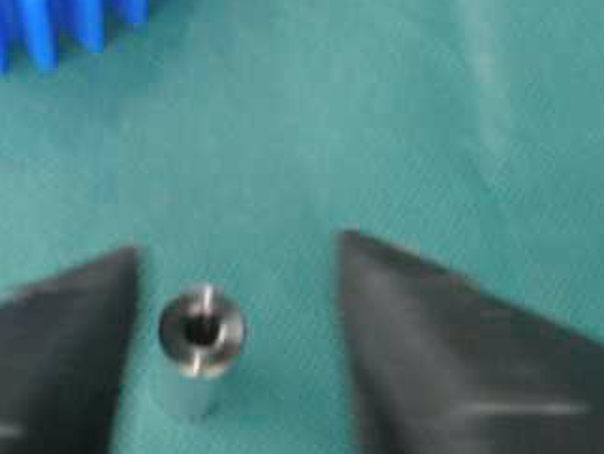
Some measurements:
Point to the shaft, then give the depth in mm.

x=196, y=353, 167 millimeters

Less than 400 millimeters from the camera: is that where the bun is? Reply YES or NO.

This image doesn't seem to have a bun in it.

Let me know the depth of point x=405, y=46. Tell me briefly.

Approximately 220 millimeters.

